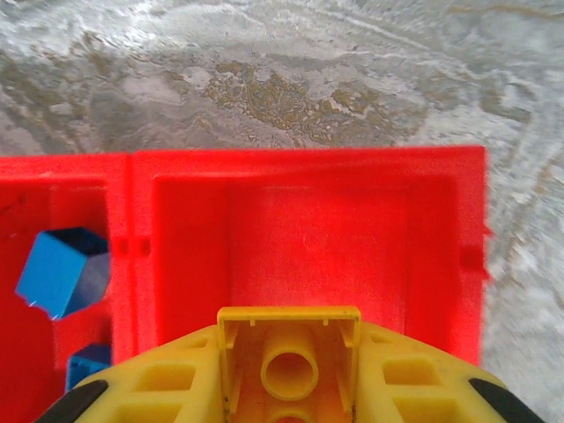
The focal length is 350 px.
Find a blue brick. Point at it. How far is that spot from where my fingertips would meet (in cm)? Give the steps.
Where the fingertips would meet: at (287, 342), depth ~ 9.3 cm
Blue brick: at (65, 275), depth ~ 18.3 cm
Ahead = object depth - fingertip depth = 18.3 - 9.3 = 9.0 cm
Right of the fingertips ~ -11.8 cm
Down from the fingertips ~ -0.1 cm
Straight-line distance = sqrt(ahead**2 + right**2 + down**2) = sqrt(9.0**2 + (-11.8)**2 + (-0.1)**2) = 14.8 cm
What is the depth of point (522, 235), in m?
0.17
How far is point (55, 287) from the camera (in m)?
0.18
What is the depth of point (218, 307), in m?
0.18
